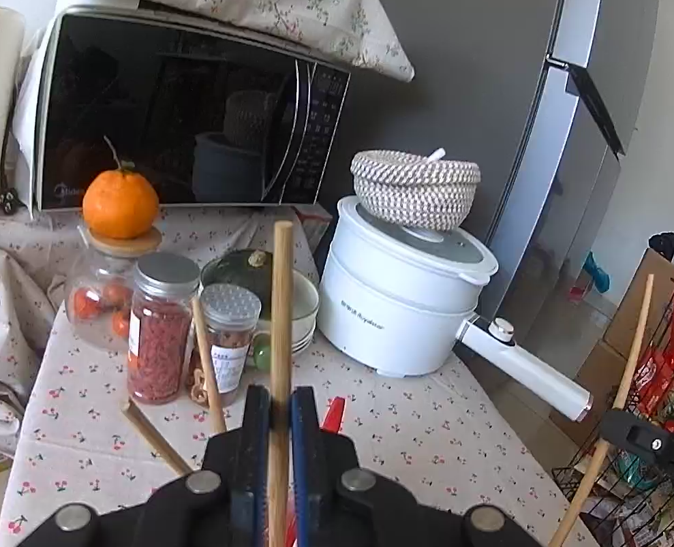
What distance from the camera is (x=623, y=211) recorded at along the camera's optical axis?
87.86 inches

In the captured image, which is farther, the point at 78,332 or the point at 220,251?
the point at 220,251

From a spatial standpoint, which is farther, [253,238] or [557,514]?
[253,238]

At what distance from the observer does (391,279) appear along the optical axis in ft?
1.60

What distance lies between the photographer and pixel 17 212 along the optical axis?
0.45m

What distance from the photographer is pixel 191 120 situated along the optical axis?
49.4 centimetres

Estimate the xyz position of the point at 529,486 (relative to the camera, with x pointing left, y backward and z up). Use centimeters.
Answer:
(-24.7, -42.8, -25.4)

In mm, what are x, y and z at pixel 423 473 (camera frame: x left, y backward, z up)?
(-100, -412, -214)

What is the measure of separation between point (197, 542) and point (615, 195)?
2940 mm

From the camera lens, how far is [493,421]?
0.53 m

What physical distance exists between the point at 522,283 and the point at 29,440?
0.77m

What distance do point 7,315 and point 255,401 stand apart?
19.00 inches

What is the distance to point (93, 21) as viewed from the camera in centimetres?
34.0

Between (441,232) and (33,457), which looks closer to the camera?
(33,457)

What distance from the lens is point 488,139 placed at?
66.4 cm

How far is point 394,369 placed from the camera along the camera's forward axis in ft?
1.77

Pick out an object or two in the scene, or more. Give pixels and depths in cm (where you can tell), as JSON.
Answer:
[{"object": "orange", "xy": [120, 204], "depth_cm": 36.9}, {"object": "red handle", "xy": [335, 415]}, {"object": "wooden chopstick", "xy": [282, 302], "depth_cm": 14.0}, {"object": "white pot", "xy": [400, 302], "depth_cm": 49.4}, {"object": "long handle", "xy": [529, 367], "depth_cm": 48.7}]

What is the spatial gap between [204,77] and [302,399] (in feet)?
1.59
